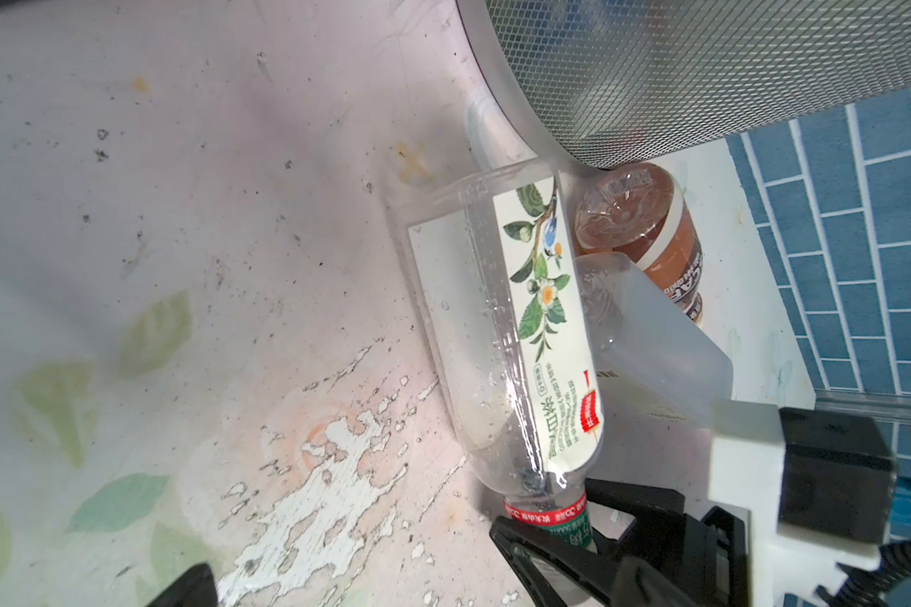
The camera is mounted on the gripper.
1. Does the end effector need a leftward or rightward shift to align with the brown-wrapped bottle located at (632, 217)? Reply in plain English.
To line up with the brown-wrapped bottle located at (632, 217), the gripper must shift right.
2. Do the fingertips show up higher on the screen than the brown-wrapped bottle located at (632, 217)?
No.
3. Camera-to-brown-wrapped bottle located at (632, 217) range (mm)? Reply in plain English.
The brown-wrapped bottle located at (632, 217) is at a depth of 233 mm.
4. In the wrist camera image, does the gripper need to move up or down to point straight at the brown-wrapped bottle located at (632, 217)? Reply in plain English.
Per the wrist feed, pointing the jaws at the brown-wrapped bottle located at (632, 217) needs a move up.
